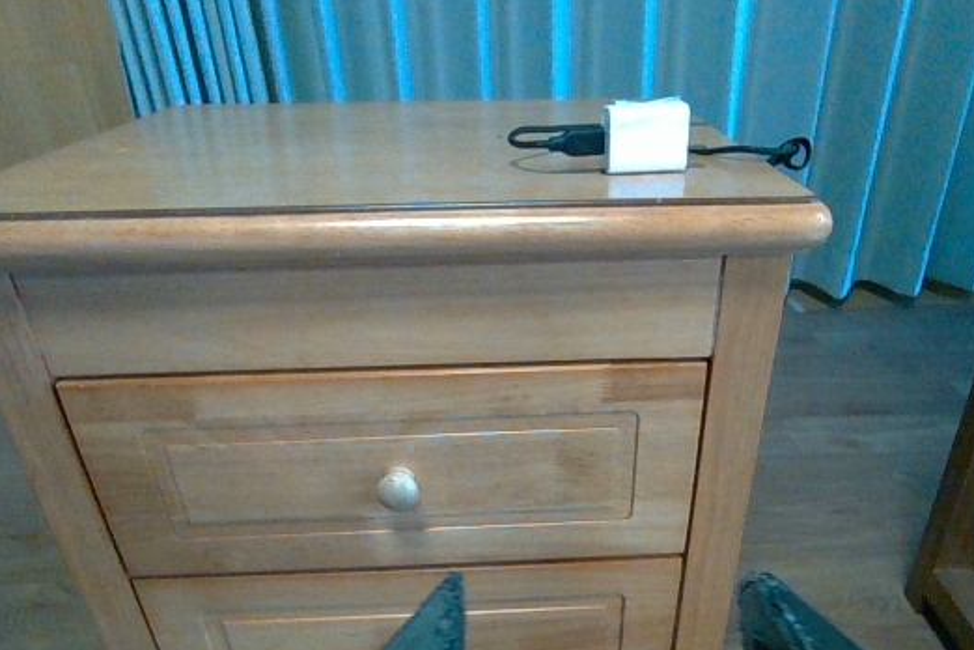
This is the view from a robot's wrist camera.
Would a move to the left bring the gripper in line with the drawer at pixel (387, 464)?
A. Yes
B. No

A. Yes

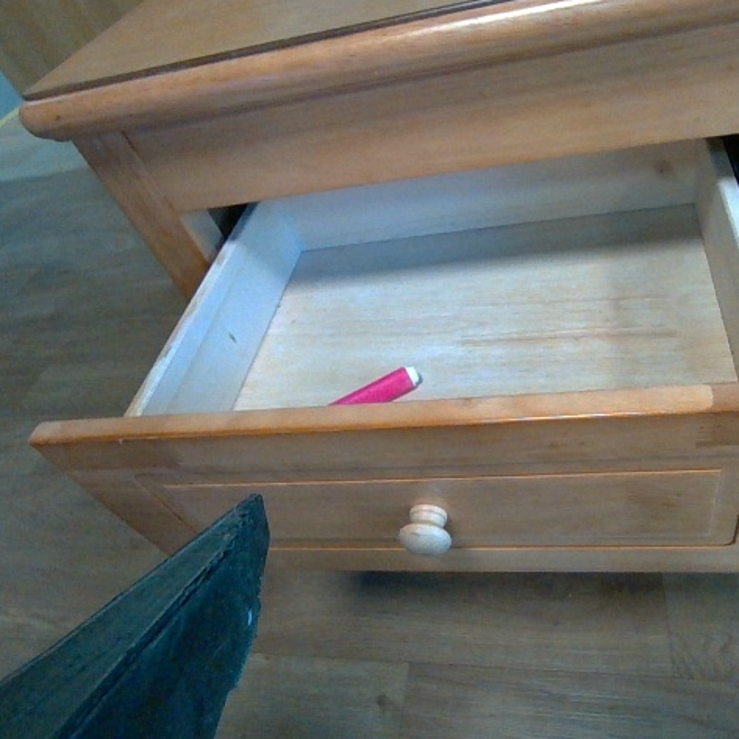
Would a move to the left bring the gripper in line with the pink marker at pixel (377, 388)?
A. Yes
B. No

A. Yes

